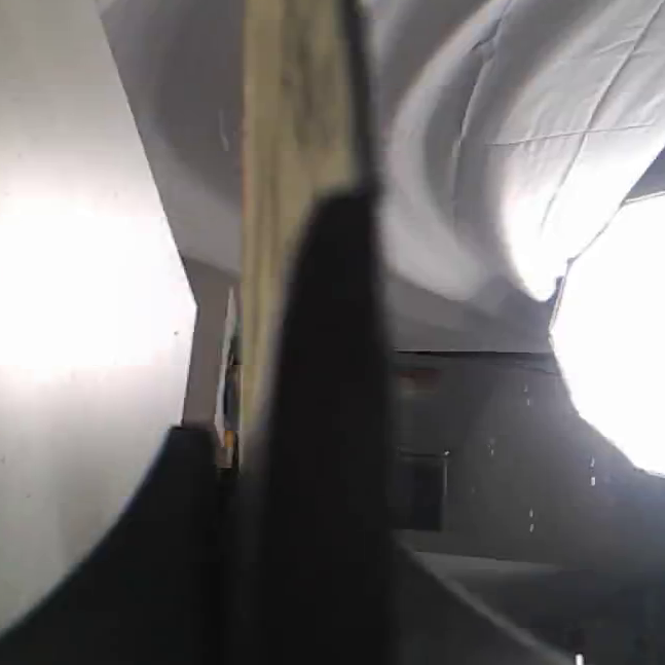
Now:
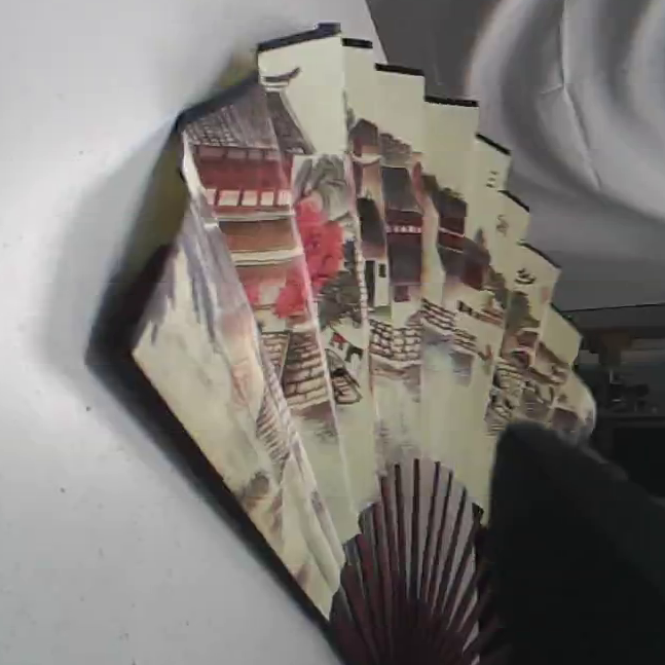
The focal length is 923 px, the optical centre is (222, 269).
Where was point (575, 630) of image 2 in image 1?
on the gripper
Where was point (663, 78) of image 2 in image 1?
[418, 152]
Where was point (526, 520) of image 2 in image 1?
on the gripper
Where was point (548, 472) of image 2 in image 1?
on the gripper
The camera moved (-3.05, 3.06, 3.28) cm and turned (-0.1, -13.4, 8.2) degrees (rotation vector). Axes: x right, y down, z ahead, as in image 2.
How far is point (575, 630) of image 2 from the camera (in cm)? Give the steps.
In image 1: it moves with the camera, so can't triangulate
Depth by eye ≈ 9.7 cm
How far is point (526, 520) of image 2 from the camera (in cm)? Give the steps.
In image 1: it moves with the camera, so can't triangulate
Depth by eye ≈ 10.8 cm
